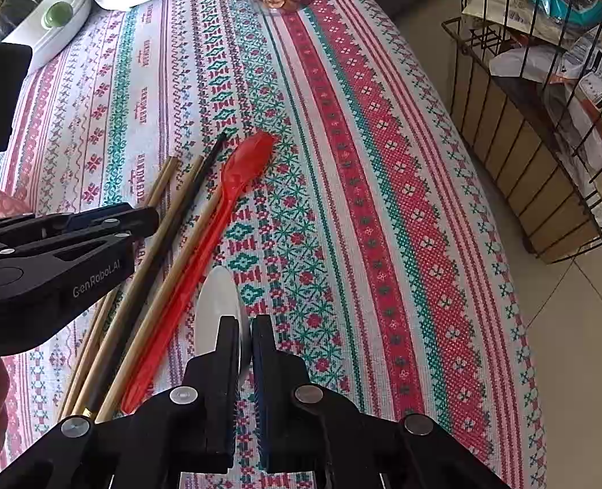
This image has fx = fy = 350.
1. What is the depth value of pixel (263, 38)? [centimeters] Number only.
24.3
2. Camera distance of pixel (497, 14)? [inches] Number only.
9.9
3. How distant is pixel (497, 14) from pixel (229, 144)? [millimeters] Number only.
296
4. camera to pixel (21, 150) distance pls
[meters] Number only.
0.272
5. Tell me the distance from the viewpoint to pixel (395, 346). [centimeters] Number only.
15.6
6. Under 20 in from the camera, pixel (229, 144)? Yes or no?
Yes
